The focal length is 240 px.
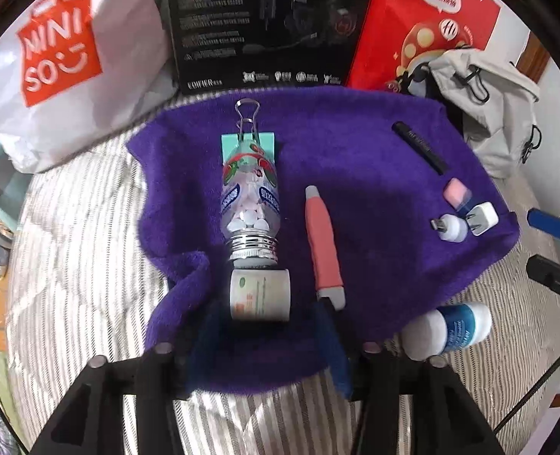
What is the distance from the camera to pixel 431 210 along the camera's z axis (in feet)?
0.616

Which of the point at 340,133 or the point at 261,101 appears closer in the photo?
the point at 261,101

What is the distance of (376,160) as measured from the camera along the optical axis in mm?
207

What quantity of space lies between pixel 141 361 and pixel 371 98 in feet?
0.941

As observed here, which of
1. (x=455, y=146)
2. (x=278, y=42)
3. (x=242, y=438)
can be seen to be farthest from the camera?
(x=455, y=146)

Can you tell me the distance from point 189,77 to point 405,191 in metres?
0.257

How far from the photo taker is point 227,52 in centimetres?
19.8

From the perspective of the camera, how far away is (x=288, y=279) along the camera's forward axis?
12.1 centimetres

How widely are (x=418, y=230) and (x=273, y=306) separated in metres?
0.142

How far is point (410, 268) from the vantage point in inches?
6.24

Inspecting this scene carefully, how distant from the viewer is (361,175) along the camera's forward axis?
194 millimetres

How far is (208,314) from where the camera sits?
0.097 metres

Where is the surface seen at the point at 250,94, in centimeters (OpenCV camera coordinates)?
(-2.5, -11.9, 18.5)

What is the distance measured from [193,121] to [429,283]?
0.232m

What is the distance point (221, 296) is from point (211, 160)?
0.374ft

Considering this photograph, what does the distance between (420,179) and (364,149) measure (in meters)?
0.065

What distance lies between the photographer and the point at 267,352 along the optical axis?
10.8 centimetres

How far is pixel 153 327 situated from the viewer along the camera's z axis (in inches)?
3.71

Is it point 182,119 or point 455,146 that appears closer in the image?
point 182,119

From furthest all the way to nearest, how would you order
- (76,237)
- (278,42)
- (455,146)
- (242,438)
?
1. (455,146)
2. (278,42)
3. (76,237)
4. (242,438)

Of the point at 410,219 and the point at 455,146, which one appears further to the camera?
the point at 455,146

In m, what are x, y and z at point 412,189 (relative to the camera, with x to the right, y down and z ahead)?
(0.126, -0.038, 0.196)

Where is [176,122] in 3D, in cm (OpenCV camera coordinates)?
(-8.5, -8.9, 16.8)
